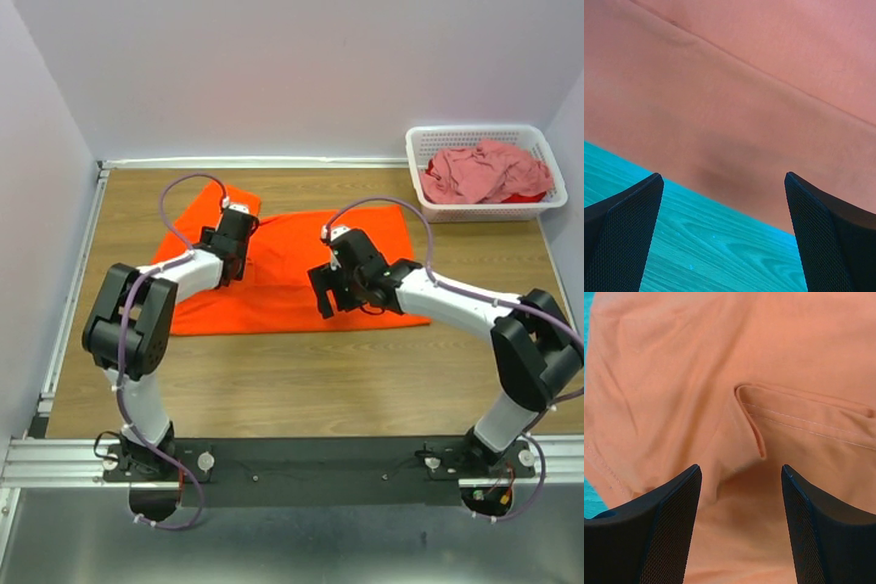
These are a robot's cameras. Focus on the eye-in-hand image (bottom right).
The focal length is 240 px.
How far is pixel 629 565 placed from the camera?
66 millimetres

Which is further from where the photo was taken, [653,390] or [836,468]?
[653,390]

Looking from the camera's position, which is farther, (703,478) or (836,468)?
(703,478)

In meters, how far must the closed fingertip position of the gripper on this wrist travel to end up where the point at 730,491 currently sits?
0.039

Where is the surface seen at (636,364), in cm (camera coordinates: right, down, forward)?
(-7.5, -6.0, 19.9)

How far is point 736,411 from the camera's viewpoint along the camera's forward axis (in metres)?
0.170

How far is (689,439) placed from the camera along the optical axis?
18.7 centimetres

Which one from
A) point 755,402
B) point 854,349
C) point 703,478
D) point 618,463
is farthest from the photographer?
point 618,463

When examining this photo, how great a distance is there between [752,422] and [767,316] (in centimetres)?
7.0

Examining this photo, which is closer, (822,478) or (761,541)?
(822,478)

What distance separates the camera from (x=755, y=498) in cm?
17.5

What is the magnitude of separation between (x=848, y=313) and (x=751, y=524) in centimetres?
15.6

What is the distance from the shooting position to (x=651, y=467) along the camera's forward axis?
20.3 centimetres

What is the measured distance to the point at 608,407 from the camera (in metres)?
0.217

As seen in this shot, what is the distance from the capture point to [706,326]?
0.561 ft

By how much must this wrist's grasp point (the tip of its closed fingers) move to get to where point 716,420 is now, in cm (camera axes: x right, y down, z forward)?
(-1.6, -3.1, 2.9)

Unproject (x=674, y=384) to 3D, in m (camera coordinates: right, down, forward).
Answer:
(-0.042, -0.041, 0.186)

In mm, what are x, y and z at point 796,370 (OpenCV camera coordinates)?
(43, -44, 152)

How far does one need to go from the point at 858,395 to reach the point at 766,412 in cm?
5.9

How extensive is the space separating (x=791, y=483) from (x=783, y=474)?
33mm

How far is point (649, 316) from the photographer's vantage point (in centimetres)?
18.9

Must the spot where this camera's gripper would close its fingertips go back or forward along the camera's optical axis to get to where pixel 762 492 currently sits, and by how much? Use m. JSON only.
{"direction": "forward", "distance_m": 0.023}

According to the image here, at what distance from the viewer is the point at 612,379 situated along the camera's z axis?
0.211 meters

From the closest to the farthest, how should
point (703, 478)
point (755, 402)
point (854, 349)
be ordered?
point (854, 349) < point (755, 402) < point (703, 478)

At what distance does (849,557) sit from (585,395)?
0.244 meters

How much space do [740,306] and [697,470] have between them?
0.113 metres

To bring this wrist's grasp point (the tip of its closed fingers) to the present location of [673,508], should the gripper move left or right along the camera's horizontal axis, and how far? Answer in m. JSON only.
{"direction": "left", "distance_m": 0.030}
